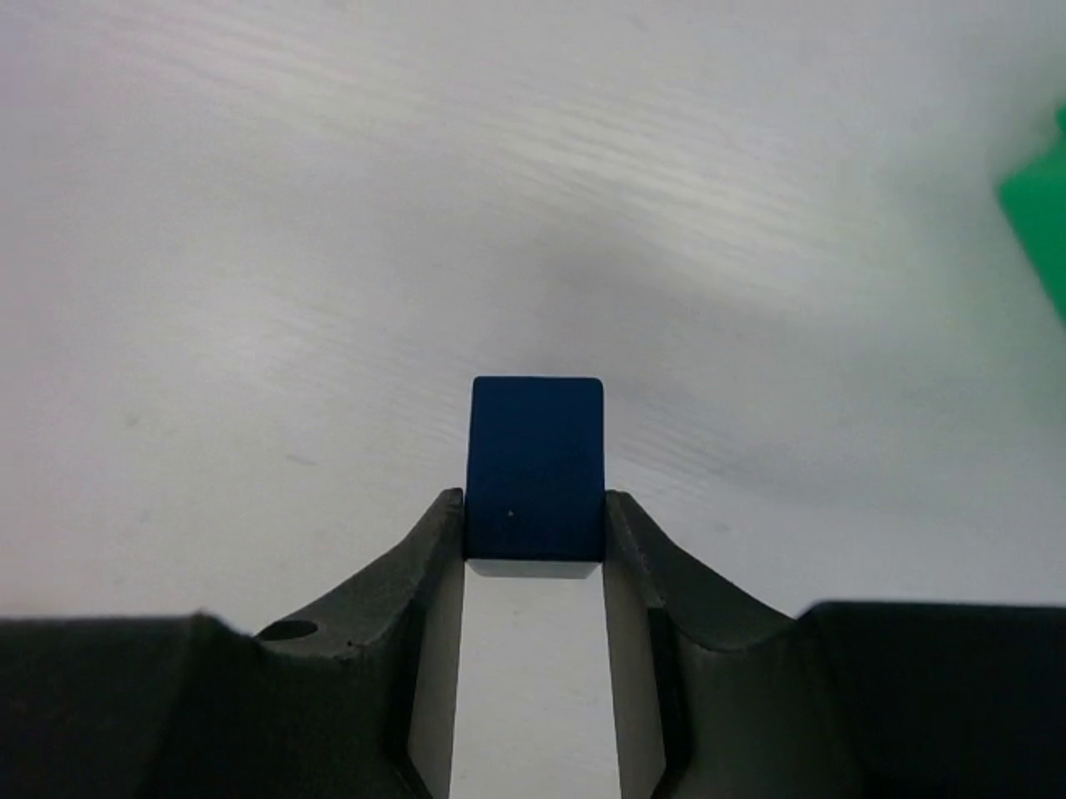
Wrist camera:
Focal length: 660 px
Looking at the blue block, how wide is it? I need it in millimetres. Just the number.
29
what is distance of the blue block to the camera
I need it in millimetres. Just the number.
141
